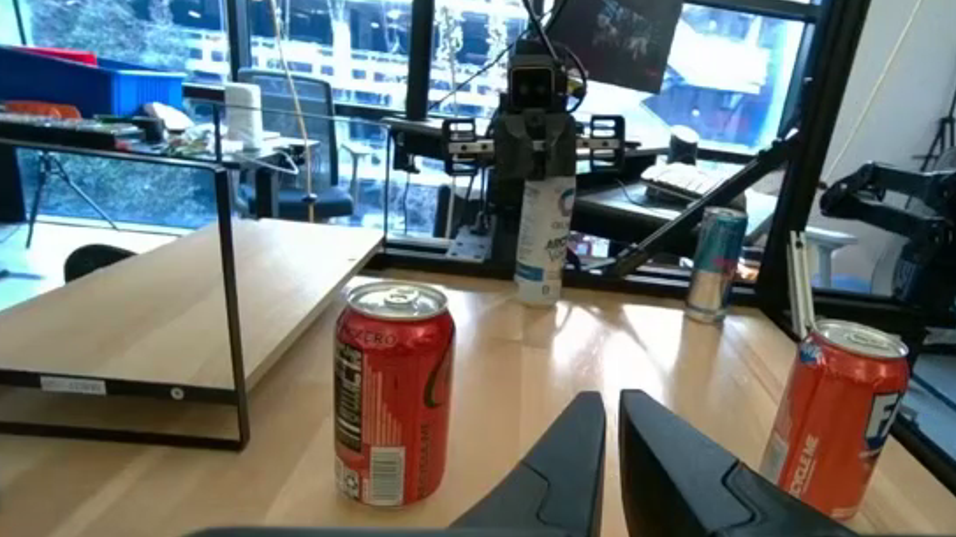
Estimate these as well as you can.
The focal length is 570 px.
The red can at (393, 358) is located 19.8 centimeters from the end effector's fingertips.
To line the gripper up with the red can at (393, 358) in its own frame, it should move 9.1 centimeters left and 6.3 centimeters down.
